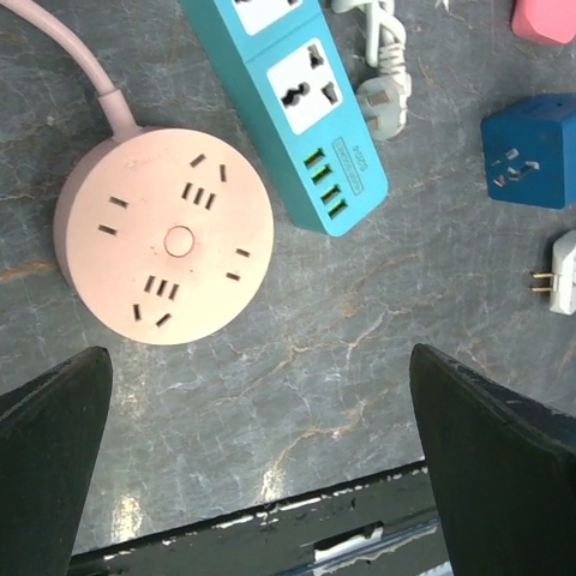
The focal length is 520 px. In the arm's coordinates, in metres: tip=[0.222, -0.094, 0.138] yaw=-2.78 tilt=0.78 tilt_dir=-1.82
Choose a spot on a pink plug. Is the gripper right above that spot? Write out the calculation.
Pink plug: at (544, 23)
Where the gripper would land: (148, 278)
Gap right in the image: about 0.280 m
Gap up in the image: about 0.136 m
Image right, in the arm's axes = (cos(yaw), sin(yaw)) = (cos(-2.78), sin(-2.78)) = (-0.935, -0.354)
Image up, in the arm's axes = (-sin(yaw), cos(yaw)) = (0.354, -0.935)
Move = gap right * image right + gap up * image up = 0.280 * (-0.935, -0.354) + 0.136 * (0.354, -0.935) = (-0.214, -0.226) m
New position = tip + move = (0.222, -0.094) + (-0.214, -0.226) = (0.008, -0.320) m
Distance to move = sqrt((-0.214)^2 + (-0.226)^2) = 0.311 m
Lined up (within 0.02 m)? 0.311 >= 0.02, so no
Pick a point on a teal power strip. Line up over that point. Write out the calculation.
Teal power strip: at (265, 36)
Where the gripper would land: (148, 278)
Gap right in the image: about 0.059 m
Gap up in the image: about 0.104 m
Image right, in the arm's axes = (cos(yaw), sin(yaw)) = (cos(-2.78), sin(-2.78)) = (-0.935, -0.354)
Image up, in the arm's axes = (-sin(yaw), cos(yaw)) = (0.354, -0.935)
Move = gap right * image right + gap up * image up = 0.059 * (-0.935, -0.354) + 0.104 * (0.354, -0.935) = (-0.018, -0.118) m
New position = tip + move = (0.222, -0.094) + (-0.018, -0.118) = (0.204, -0.212) m
Distance to move = sqrt((-0.018)^2 + (-0.118)^2) = 0.119 m
Lined up before moving (within 0.02 m)? 0.119 >= 0.02, so no
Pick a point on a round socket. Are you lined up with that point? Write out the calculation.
Round socket: at (162, 210)
Where the gripper would land: (148, 278)
Gap right in the image: about 0.008 m
Gap up in the image: about 0.030 m
Image right, in the arm's axes = (cos(yaw), sin(yaw)) = (cos(-2.78), sin(-2.78)) = (-0.935, -0.354)
Image up, in the arm's axes = (-sin(yaw), cos(yaw)) = (0.354, -0.935)
Move = gap right * image right + gap up * image up = 0.008 * (-0.935, -0.354) + 0.030 * (0.354, -0.935) = (0.003, -0.031) m
New position = tip + move = (0.222, -0.094) + (0.003, -0.031) = (0.225, -0.125) m
Distance to move = sqrt(0.003^2 + (-0.031)^2) = 0.031 m
Lined up (within 0.02 m)? 0.031 >= 0.02, so no
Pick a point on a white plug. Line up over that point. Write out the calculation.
White plug: at (569, 275)
Where the gripper would land: (148, 278)
Gap right in the image: about 0.358 m
Gap up in the image: about -0.047 m
Image right, in the arm's axes = (cos(yaw), sin(yaw)) = (cos(-2.78), sin(-2.78)) = (-0.935, -0.354)
Image up, in the arm's axes = (-sin(yaw), cos(yaw)) = (0.354, -0.935)
Move = gap right * image right + gap up * image up = 0.358 * (-0.935, -0.354) + (-0.047) * (0.354, -0.935) = (-0.351, -0.083) m
New position = tip + move = (0.222, -0.094) + (-0.351, -0.083) = (-0.129, -0.177) m
Distance to move = sqrt((-0.351)^2 + (-0.083)^2) = 0.361 m
Lined up before moving (within 0.02 m)? 0.361 >= 0.02, so no
